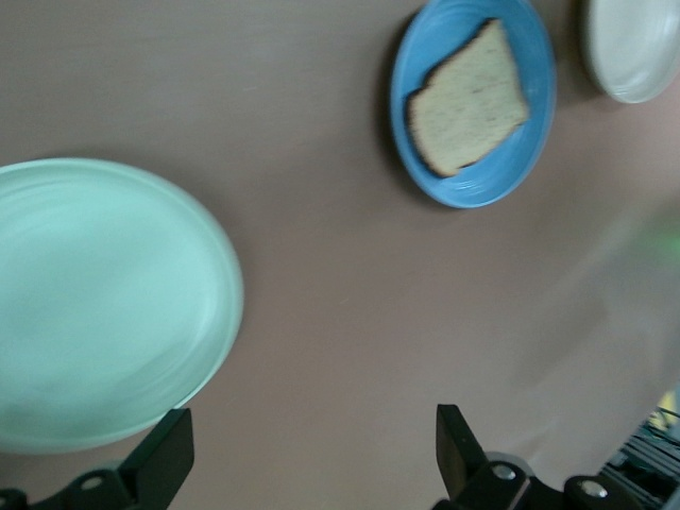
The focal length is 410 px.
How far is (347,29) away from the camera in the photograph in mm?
332

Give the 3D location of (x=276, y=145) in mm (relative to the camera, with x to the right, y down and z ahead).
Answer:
(-53, -92, 329)

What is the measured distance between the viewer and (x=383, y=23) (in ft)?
1.129

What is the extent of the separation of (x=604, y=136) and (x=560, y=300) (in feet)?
0.720

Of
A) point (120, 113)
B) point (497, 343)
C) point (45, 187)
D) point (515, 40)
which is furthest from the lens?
point (497, 343)

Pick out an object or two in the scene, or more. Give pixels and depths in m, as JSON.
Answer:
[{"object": "cream-white plate", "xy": [638, 48], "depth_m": 0.500}, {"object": "blue plate", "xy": [499, 175], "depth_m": 0.431}, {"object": "mint-green plate", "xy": [97, 308], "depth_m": 0.290}]

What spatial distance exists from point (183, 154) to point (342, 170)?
132mm

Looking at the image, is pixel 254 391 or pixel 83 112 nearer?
pixel 83 112

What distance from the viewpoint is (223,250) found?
1.027ft

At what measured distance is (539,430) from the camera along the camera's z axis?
0.621m

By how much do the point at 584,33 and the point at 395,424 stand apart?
483 millimetres

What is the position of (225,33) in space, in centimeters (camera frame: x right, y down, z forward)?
(-8.4, -16.2, 29.2)

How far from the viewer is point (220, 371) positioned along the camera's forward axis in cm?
35.4

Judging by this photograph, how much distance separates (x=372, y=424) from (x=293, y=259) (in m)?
0.219

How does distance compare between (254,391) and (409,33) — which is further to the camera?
(254,391)

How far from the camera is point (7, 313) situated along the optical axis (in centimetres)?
26.5

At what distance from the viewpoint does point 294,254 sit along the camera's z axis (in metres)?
0.360

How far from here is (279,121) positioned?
0.325 metres
